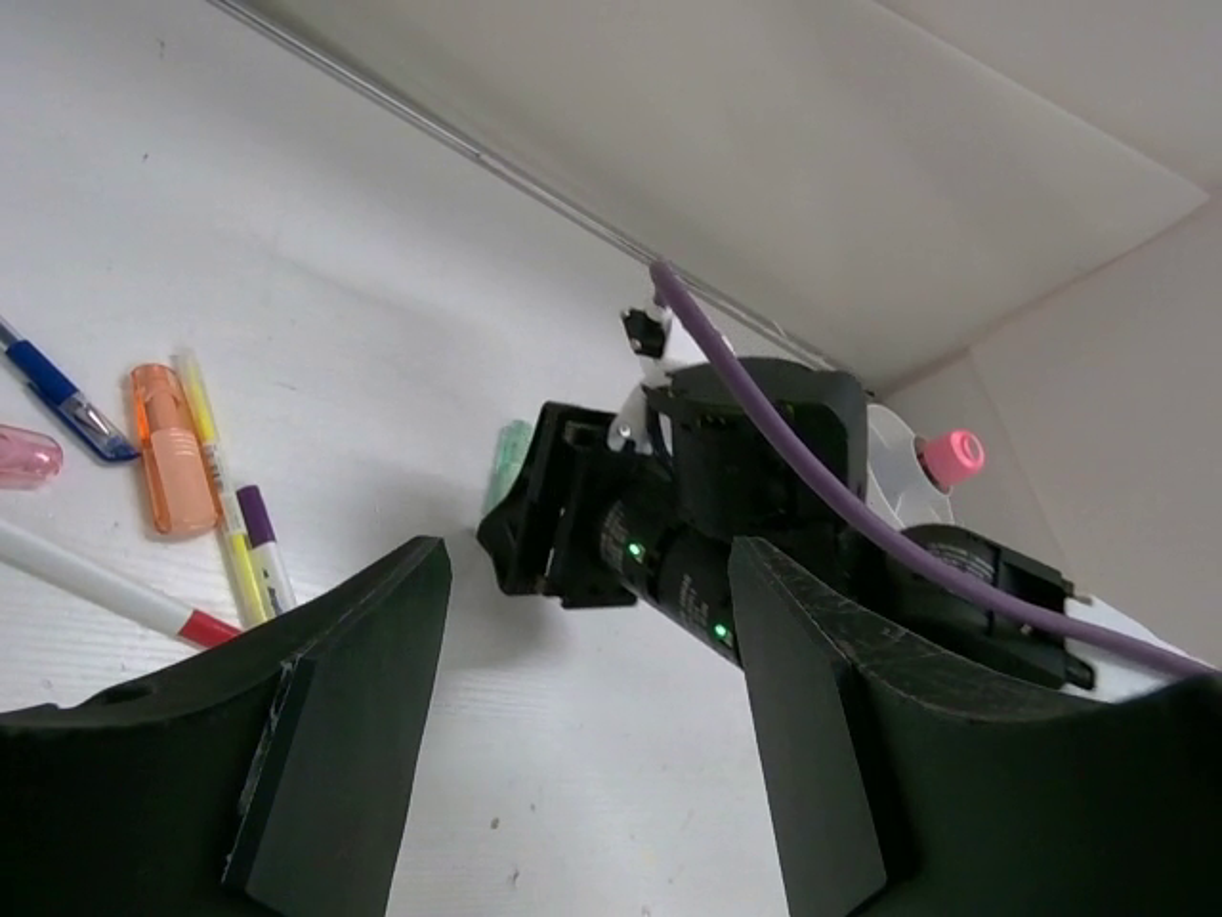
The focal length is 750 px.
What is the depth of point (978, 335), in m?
0.922
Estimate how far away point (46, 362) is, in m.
0.317
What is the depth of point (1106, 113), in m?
0.656
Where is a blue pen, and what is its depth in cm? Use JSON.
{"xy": [52, 386], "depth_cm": 31.5}
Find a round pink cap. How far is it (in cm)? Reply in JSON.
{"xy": [951, 457], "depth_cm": 62.9}
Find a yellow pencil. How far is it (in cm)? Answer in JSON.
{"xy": [235, 543], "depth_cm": 34.0}
